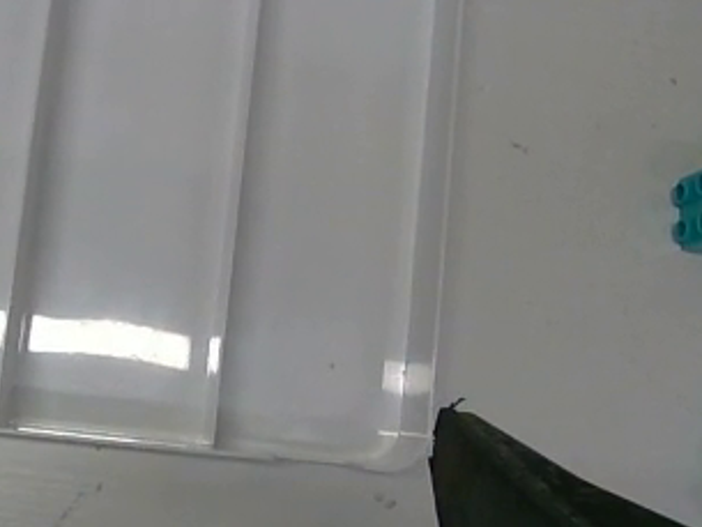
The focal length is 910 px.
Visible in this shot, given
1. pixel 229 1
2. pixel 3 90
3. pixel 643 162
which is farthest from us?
pixel 643 162

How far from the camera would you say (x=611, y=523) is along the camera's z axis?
9.7 centimetres

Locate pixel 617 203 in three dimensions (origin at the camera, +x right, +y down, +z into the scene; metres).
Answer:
(0.112, -0.025, 0.409)

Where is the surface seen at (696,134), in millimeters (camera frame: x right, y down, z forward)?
(148, -55, 422)

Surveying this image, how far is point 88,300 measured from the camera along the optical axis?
0.35 m

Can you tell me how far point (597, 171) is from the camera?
1.344 ft

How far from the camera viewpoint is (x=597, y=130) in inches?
16.25

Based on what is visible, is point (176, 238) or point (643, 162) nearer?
point (176, 238)

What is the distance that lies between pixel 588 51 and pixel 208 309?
7.92 inches

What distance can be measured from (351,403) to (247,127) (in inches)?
4.76

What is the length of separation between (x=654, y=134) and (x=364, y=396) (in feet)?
0.57

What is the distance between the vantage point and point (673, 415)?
1.310 feet

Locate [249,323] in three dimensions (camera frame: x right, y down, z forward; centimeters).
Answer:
(-4.2, 2.4, 36.5)

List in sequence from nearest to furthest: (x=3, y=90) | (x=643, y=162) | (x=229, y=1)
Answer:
(x=3, y=90)
(x=229, y=1)
(x=643, y=162)

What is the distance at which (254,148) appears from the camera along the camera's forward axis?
377 millimetres

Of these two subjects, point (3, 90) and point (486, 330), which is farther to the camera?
point (486, 330)

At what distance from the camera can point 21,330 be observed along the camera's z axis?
345 millimetres

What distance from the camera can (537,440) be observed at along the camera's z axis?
1.264ft

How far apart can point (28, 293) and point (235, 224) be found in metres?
0.09

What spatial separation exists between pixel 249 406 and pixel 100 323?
0.225ft

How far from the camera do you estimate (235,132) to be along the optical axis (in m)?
0.38
